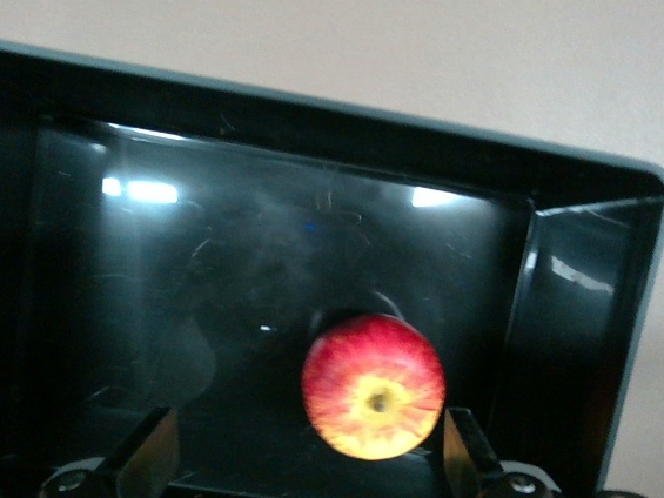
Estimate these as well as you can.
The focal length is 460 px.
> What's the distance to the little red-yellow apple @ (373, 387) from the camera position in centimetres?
22.0 cm
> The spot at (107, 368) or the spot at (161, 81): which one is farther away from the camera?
the spot at (107, 368)
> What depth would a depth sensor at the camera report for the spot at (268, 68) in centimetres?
27.1 cm
